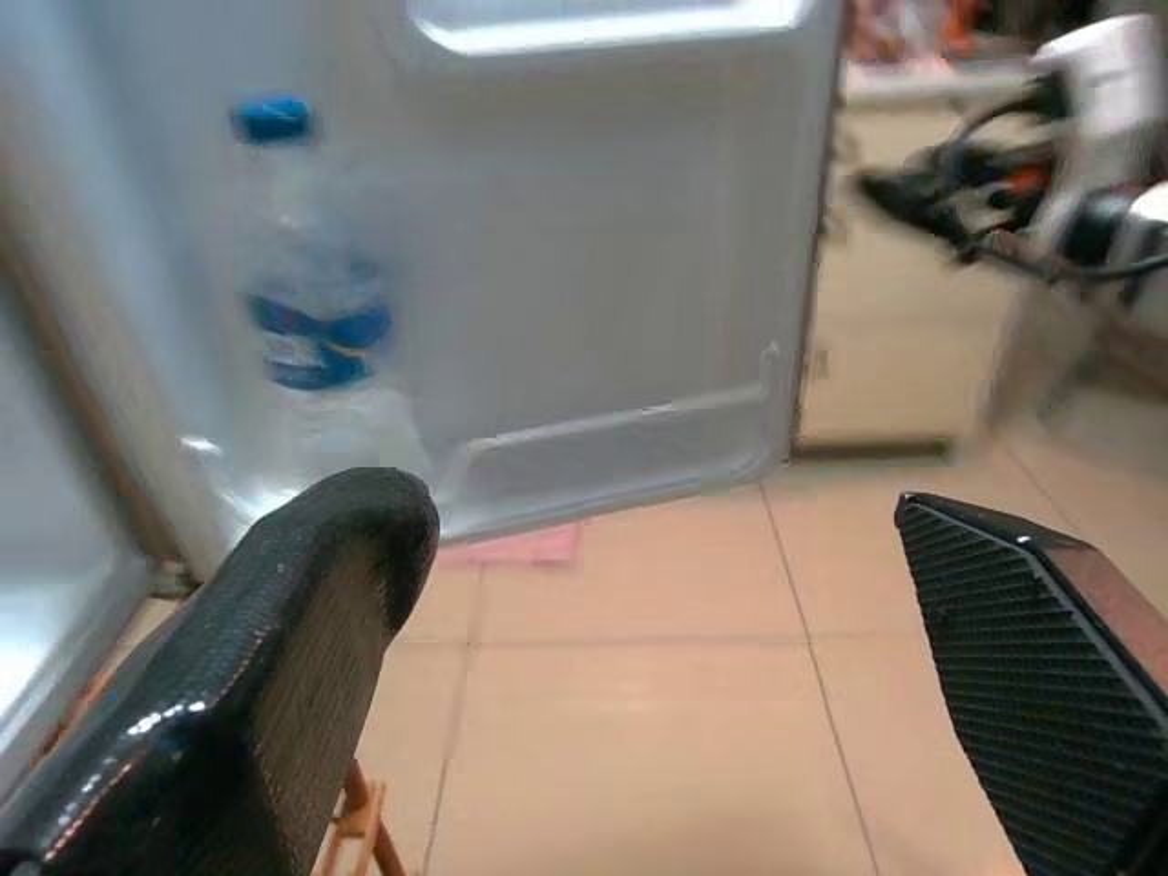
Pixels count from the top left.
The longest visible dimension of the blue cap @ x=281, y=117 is 2.6cm.
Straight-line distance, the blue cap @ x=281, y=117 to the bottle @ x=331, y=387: 11.4cm.
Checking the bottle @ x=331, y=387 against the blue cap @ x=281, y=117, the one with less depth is the blue cap.
